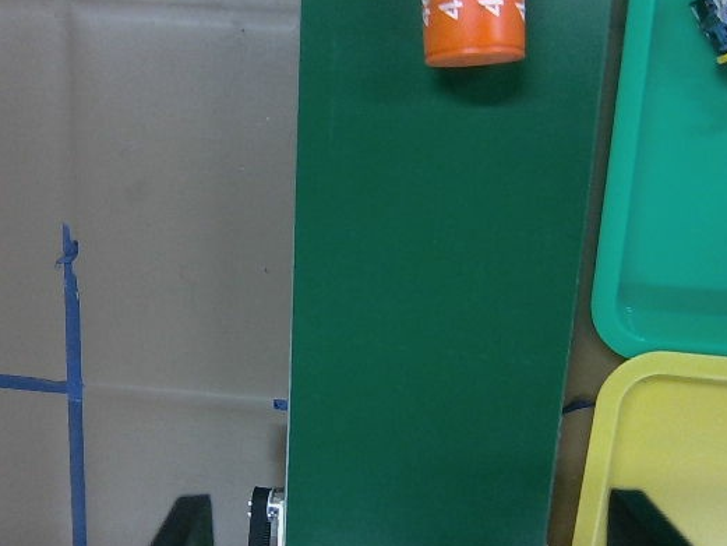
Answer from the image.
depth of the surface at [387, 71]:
31.6 cm
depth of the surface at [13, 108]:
40.4 cm
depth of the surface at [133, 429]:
44.4 cm
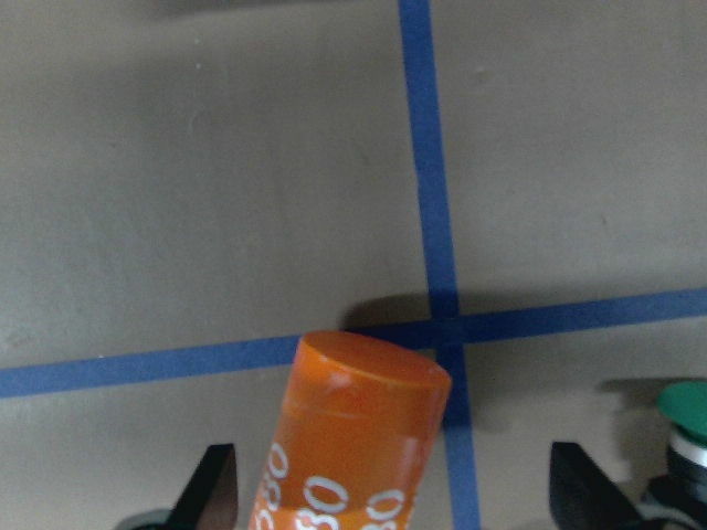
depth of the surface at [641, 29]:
17.0 cm
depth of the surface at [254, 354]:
17.6 cm
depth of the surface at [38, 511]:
17.8 cm
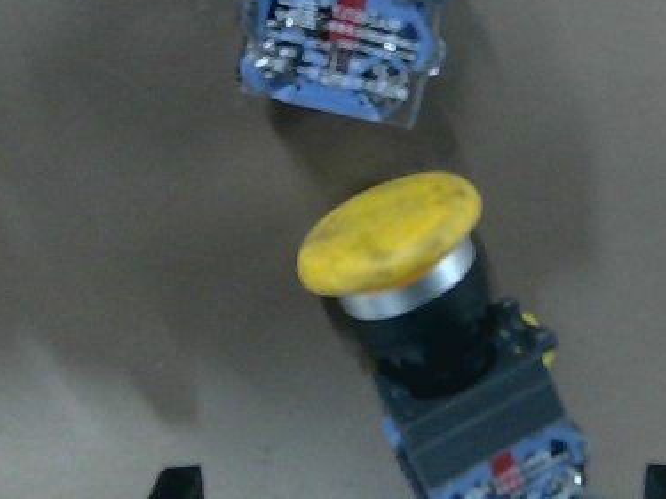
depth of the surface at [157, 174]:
17.0 cm
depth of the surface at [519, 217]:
18.6 cm
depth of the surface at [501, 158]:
18.2 cm
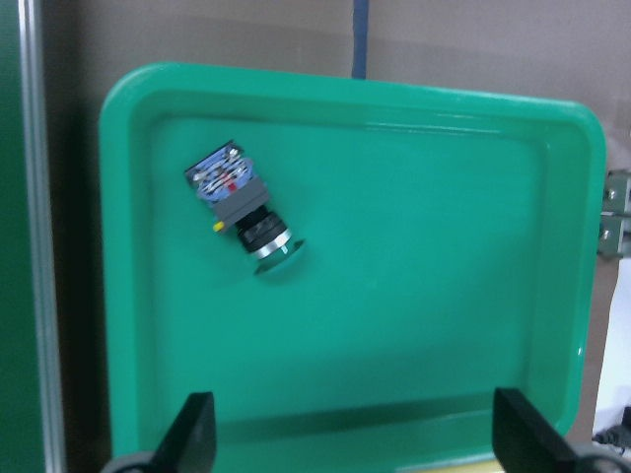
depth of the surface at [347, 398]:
32.1 cm
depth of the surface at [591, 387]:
38.2 cm
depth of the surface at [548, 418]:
34.6 cm
